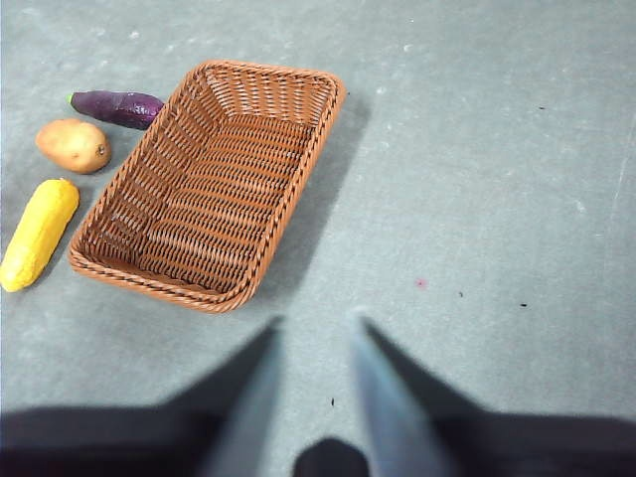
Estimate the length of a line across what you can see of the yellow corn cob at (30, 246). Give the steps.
Actual size ≈ 12.7 cm
Edges: (7, 291), (65, 180)
Size in the image = √((65 - 7)² + (291 - 180)²) = 125 px
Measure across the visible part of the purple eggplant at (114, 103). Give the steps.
Actual size ≈ 3.6 cm
Edges: (111, 122), (116, 93)
Size in the image = √((116 - 111)² + (122 - 93)²) = 29 px
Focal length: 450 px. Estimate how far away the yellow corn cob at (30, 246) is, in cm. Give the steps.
Depth = focal length × actual size / size in the image = 450 × 12.7 / 125 = 45.7 cm
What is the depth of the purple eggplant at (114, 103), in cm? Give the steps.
Depth = focal length × actual size / size in the image = 450 × 3.6 / 29 = 55.9 cm
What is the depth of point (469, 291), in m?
0.405
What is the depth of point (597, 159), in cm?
45.8
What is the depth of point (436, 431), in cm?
6.9
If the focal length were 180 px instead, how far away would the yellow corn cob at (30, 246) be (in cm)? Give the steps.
Depth = focal length × actual size / size in the image = 180 × 12.7 / 125 = 18.3 cm
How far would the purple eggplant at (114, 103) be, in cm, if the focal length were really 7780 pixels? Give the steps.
Depth = focal length × actual size / size in the image = 7780 × 3.6 / 29 = 965.8 cm
